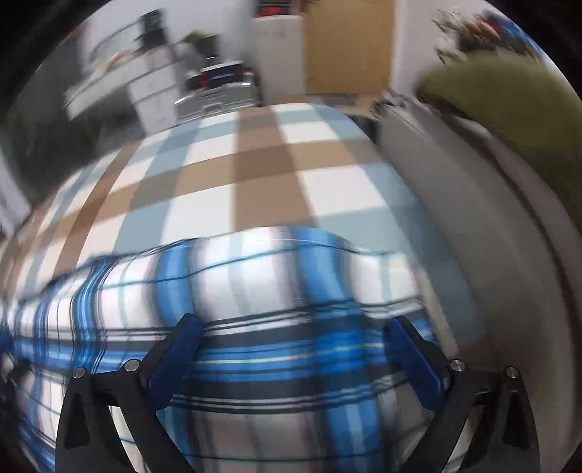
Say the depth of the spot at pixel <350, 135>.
About 235 mm.
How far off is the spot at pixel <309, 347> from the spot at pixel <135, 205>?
About 216 mm.
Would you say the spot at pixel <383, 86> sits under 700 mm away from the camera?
No.
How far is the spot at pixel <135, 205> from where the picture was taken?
About 185 mm.
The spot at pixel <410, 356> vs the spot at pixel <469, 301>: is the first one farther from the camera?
No.
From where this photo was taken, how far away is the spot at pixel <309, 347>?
About 90 mm.
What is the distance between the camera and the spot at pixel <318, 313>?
About 95 mm.
